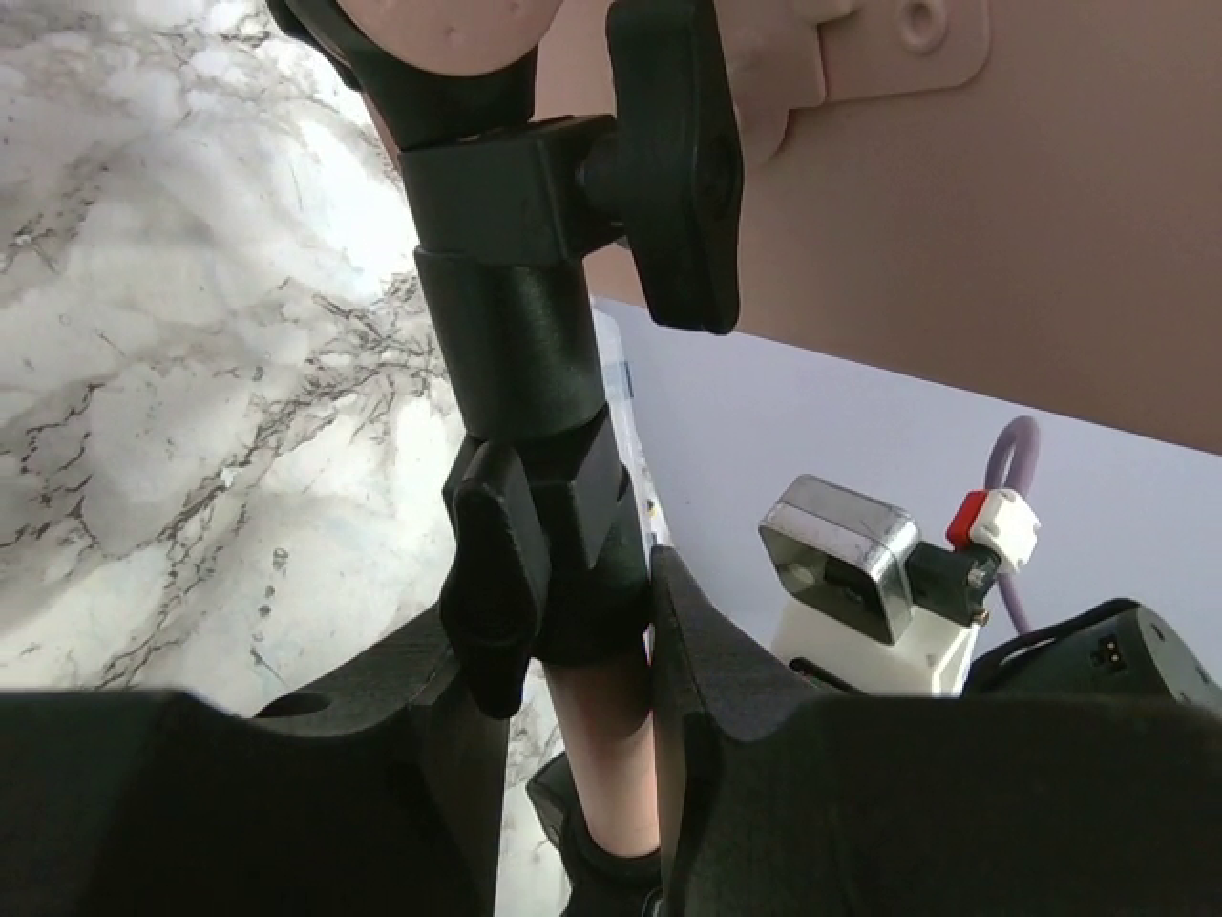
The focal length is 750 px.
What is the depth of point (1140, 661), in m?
0.23
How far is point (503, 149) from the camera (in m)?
0.08
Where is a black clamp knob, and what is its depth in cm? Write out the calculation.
Position in the image: (493, 593)
Opposite edges: (480, 708), (511, 450)
Size in pixels = √((511 − 480)² + (708 − 450)²) = 260 px
True size ≈ 3.3 cm
Distance from the camera = focal length × true size ÷ size in pixels = 750 × 3.3 ÷ 260 = 9.5 cm
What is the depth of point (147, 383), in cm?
24.6
